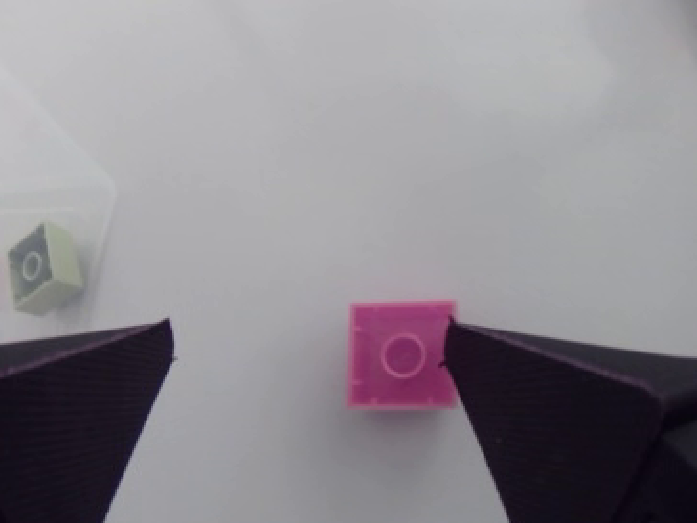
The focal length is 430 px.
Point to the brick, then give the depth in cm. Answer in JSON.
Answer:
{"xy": [401, 353], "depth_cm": 12.7}

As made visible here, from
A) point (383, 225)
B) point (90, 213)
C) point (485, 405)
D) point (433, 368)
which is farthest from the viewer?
point (90, 213)

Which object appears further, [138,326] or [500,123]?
[500,123]

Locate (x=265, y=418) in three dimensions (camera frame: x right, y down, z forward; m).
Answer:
(-0.029, 0.056, 0.146)

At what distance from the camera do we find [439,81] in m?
0.17

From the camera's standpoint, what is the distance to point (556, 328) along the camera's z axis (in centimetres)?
13.6

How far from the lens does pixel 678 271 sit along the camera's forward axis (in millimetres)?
131

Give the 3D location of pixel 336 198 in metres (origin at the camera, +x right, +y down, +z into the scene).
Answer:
(-0.005, -0.024, 0.162)

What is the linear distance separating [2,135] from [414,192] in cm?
27.9

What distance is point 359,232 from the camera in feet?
0.52

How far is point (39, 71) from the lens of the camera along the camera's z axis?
0.23 meters

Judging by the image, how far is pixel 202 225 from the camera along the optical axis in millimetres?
170

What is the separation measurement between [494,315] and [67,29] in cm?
33.3

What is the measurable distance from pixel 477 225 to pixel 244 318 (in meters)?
0.09

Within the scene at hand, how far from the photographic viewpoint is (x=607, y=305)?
0.13 meters

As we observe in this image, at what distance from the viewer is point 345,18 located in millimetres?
186

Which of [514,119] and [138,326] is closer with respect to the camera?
[138,326]

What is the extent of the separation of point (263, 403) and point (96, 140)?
162mm
